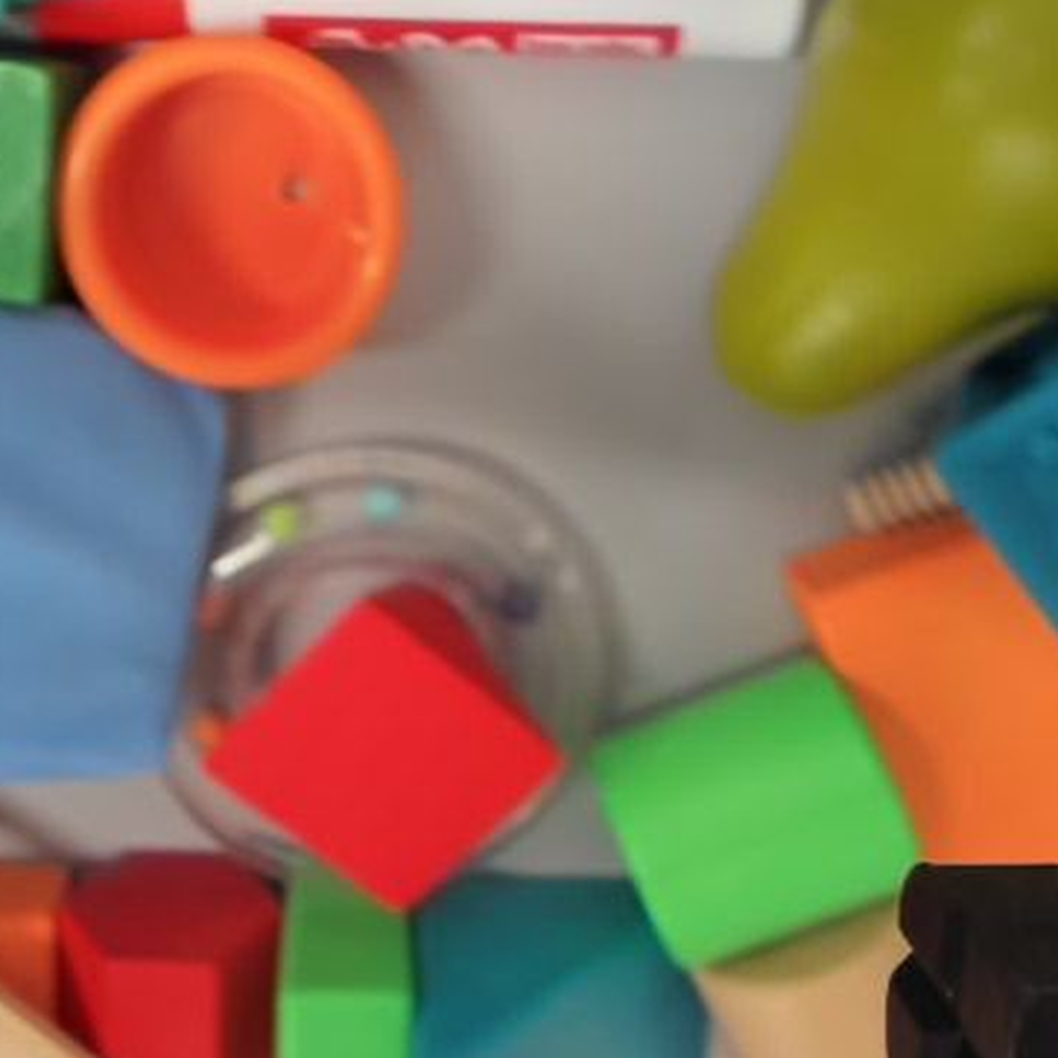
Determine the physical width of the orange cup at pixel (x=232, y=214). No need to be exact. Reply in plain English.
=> I'd say 0.05 metres.
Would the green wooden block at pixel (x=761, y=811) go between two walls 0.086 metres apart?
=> Yes
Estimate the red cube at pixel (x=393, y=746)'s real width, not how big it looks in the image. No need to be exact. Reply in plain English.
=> Around 0.04 metres, I'd say.
